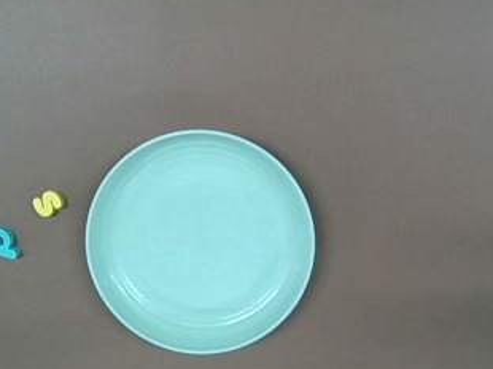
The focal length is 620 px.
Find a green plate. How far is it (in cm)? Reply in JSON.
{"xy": [201, 242], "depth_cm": 55.4}
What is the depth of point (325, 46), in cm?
53.2
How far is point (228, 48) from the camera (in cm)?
53.3
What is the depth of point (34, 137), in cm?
54.7
